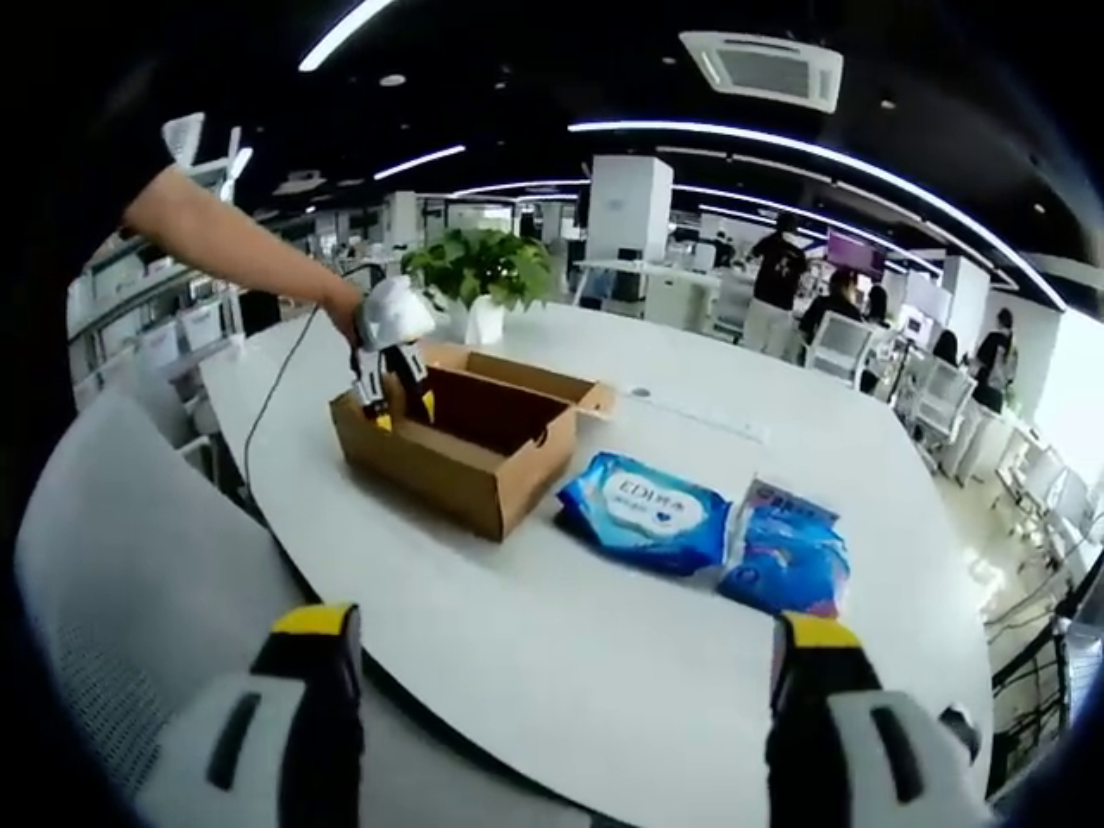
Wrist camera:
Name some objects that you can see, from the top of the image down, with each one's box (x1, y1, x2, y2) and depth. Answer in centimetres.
- green potted plant: [402, 229, 552, 345], 74.6 cm
- white mesh chair: [711, 273, 754, 340], 280.6 cm
- white mesh chair: [806, 312, 876, 388], 201.2 cm
- brown cardboard box: [419, 340, 614, 417], 44.3 cm
- brown cardboard box: [331, 364, 576, 540], 48.7 cm
- blue plastic package: [557, 452, 731, 576], 35.5 cm
- blue plastic package: [718, 505, 850, 618], 28.2 cm

